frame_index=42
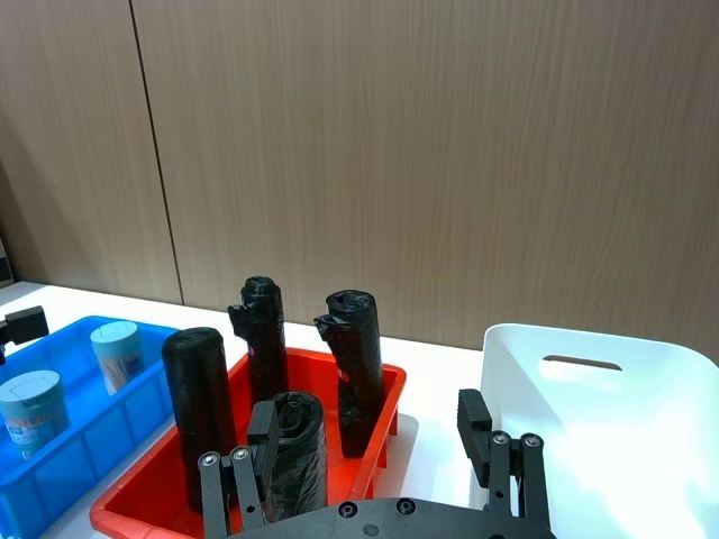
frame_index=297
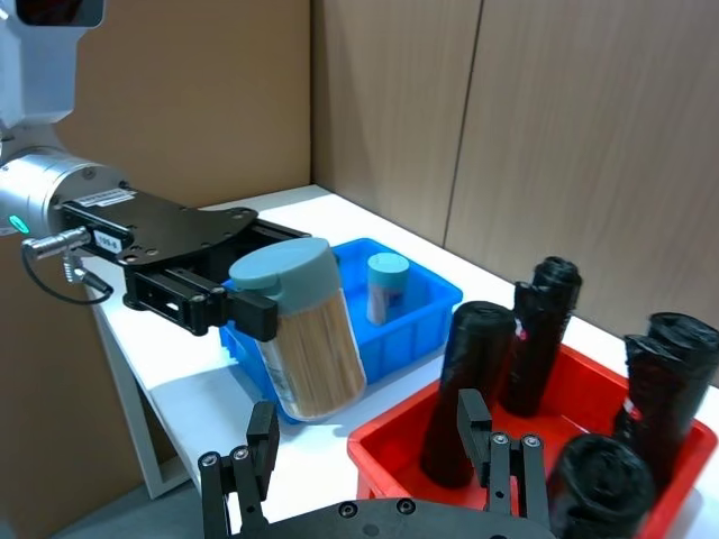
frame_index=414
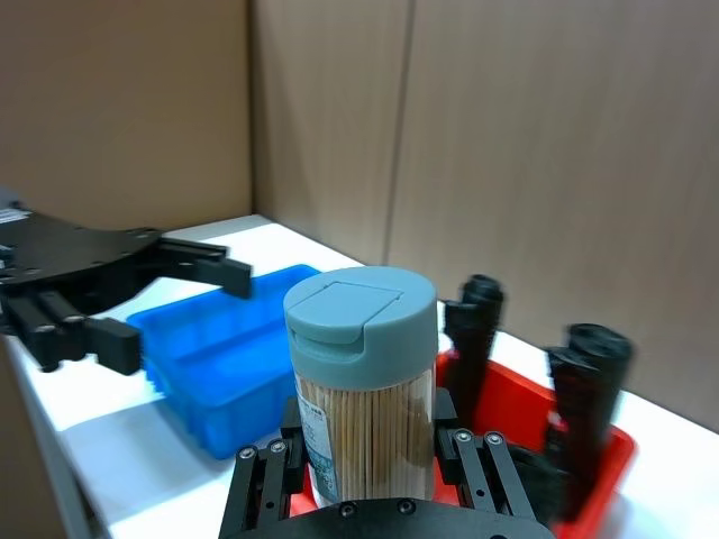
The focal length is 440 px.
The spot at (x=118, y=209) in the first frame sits 73.0 cm from the camera.
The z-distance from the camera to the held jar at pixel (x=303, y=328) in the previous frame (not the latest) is 20.1 cm.
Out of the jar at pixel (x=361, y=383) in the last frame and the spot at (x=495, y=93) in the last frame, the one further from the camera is the spot at (x=495, y=93) in the last frame.
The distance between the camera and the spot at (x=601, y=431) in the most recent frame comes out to 32.0 cm.
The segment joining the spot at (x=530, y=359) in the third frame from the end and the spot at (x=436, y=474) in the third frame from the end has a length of 15.0 cm.
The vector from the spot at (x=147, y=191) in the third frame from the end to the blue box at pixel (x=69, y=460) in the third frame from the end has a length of 44.6 cm.
